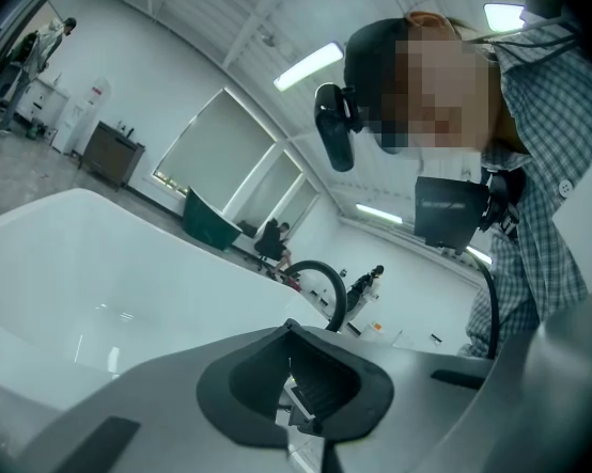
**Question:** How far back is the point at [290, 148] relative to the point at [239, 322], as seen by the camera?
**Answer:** around 2.71 m

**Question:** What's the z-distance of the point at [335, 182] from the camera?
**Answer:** around 4.44 m

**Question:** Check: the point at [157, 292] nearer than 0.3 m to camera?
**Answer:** no

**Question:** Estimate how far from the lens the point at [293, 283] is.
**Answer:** around 2.47 m

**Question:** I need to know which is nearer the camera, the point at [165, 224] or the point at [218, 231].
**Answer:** the point at [165, 224]

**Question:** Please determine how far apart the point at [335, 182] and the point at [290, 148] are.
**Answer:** around 1.55 m

